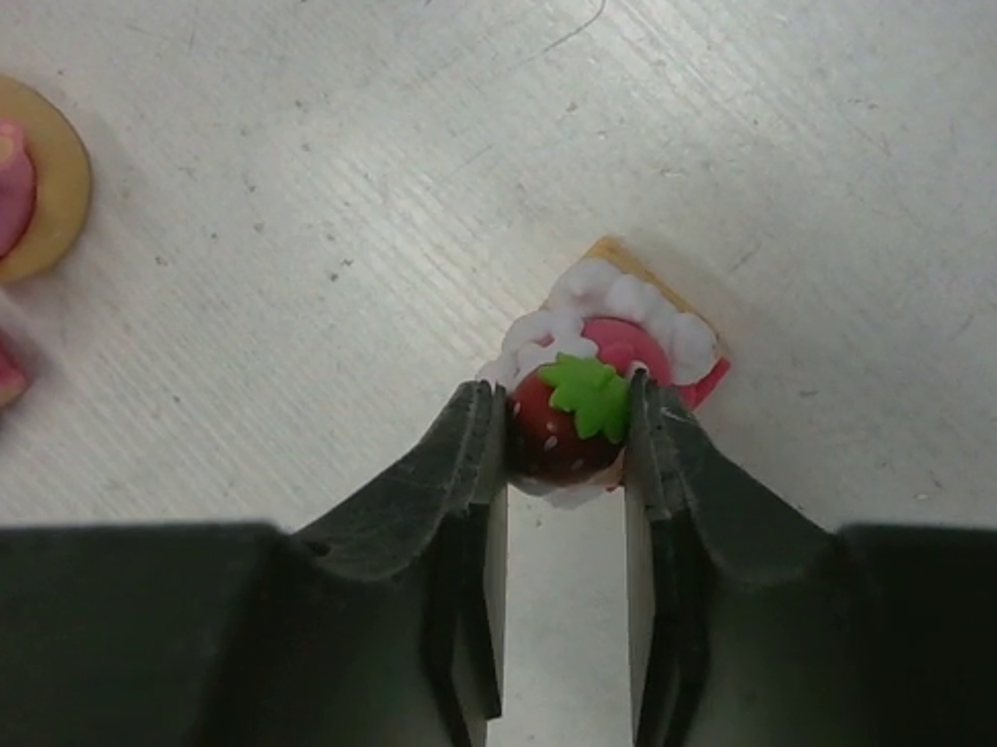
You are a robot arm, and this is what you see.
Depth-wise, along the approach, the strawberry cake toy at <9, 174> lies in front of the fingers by 5.8 cm.
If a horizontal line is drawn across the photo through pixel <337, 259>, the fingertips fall below it.
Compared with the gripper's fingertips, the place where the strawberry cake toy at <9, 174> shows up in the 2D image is higher.
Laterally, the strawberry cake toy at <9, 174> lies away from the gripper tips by 13.2 cm to the left.
